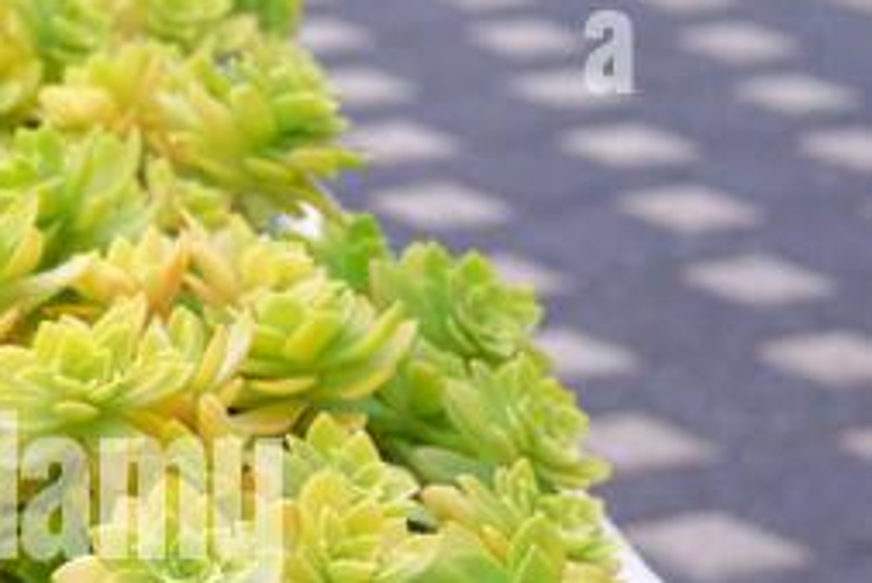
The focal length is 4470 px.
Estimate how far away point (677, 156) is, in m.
2.594
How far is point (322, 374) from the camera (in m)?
1.188
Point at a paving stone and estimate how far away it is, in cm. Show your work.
Pixel: (715, 546)
Edges: (629, 532), (811, 557)
Span in pixels = √((811 − 629)² + (557 − 532)²) = 184 px
Real span ≈ 8.4 cm
Depth = focal length × real span ÷ span in pixels = 4470 × 8.4 ÷ 184 = 204.1 cm
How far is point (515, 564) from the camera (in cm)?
110.6
